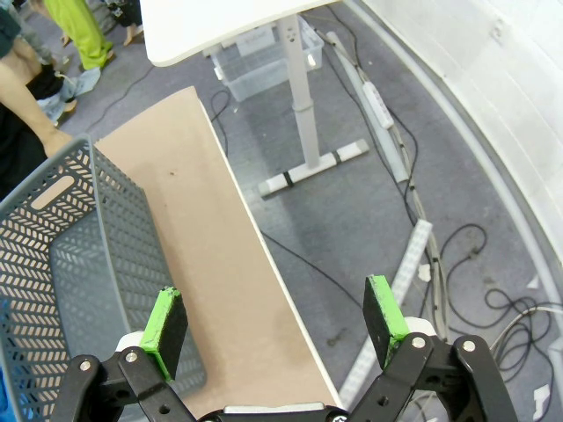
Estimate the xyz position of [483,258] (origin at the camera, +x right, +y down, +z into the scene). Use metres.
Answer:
(0.838, 0.159, 1.129)

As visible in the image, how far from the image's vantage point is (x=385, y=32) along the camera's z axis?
154.3 centimetres

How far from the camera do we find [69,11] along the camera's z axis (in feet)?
4.476

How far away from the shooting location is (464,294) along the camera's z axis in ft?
3.618

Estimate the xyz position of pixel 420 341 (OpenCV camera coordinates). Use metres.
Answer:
(0.044, 0.038, 0.088)

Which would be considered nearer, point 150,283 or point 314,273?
point 150,283

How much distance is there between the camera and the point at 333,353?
1133mm

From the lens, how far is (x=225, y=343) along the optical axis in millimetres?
324

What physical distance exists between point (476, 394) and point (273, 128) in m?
1.486

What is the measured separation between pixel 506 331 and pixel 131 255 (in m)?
1.362

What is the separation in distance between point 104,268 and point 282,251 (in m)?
0.946

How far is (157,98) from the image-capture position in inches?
65.33

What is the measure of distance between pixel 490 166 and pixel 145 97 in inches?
74.13

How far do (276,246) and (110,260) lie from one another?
106.9cm

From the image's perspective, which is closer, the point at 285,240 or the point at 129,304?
the point at 129,304

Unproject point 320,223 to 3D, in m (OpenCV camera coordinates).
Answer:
(0.163, 0.017, 1.297)

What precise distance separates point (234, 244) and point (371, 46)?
64.95 inches

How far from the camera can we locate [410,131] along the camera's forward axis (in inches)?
53.31

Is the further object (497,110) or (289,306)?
(497,110)

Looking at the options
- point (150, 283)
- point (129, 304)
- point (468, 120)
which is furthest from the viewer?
point (468, 120)

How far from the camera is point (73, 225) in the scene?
41.0 centimetres

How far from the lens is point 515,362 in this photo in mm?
964

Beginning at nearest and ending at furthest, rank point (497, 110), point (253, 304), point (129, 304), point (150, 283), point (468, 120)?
point (129, 304) < point (150, 283) < point (253, 304) < point (497, 110) < point (468, 120)
